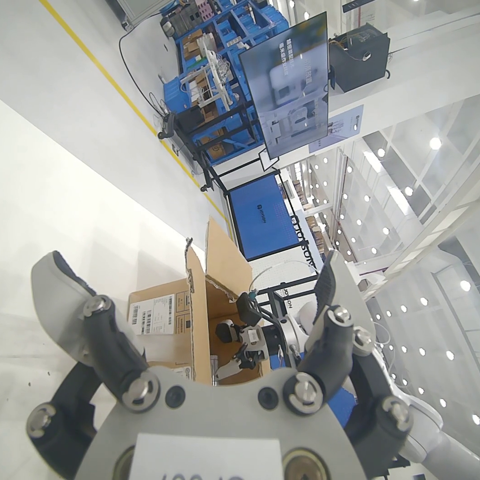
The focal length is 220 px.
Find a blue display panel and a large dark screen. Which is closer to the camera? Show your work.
Blue display panel: pixel (262, 214), depth: about 379.2 cm
Large dark screen: pixel (289, 87), depth: about 218.8 cm
Comparison: 218.8 < 379.2
Answer: large dark screen
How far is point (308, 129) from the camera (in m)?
2.676
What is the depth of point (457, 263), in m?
3.911
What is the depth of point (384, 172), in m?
4.515
